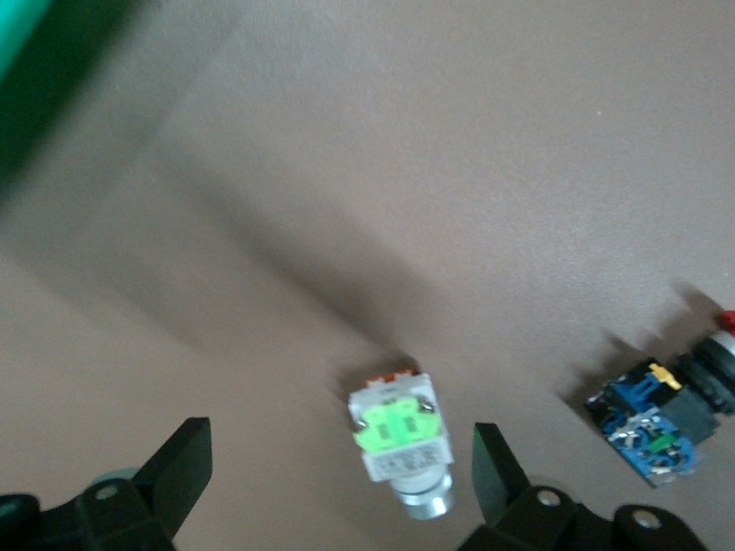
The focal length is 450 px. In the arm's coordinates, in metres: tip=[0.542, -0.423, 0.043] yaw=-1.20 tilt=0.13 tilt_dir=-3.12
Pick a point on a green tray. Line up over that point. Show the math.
Green tray: pixel (35, 68)
Going straight down, the gripper lands at: (349, 412)
Offset right in the picture ≈ -0.127 m
Offset up in the picture ≈ 0.146 m
Picture right, in the arm's axes = (cos(yaw), sin(yaw)) = (cos(-1.20), sin(-1.20)) = (0.362, -0.932)
Picture up, in the arm's axes = (-sin(yaw), cos(yaw)) = (0.932, 0.362)
Move = offset right * picture right + offset up * picture up = -0.127 * (0.362, -0.932) + 0.146 * (0.932, 0.362) = (0.090, 0.171) m
Target = tip + move = (0.542, -0.423) + (0.090, 0.171) = (0.632, -0.252) m
Distance to move = sqrt(0.090^2 + 0.171^2) = 0.193 m
Lined up before moving (within 0.02 m)? 0.193 >= 0.02, so no
